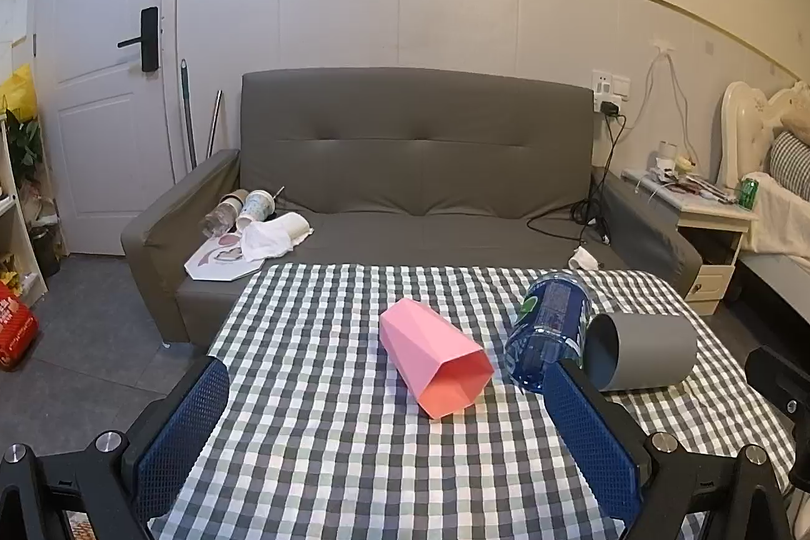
Compared to 2.4 centimetres, is the pink faceted cup at <435, 365> wider? Write 1 for yes and 0 for no.
1
which of the grey sofa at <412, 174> and the checkered table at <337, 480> does the camera see from farther away
The grey sofa.
dist the grey cup at <644, 352> to the blue printed cup at <550, 333> in cm? Write numbers in words.
Nine centimetres.
Estimate how far from the lens the blue printed cup at <550, 333> is. (in cm) Write numbers in words.
Twenty-seven centimetres.
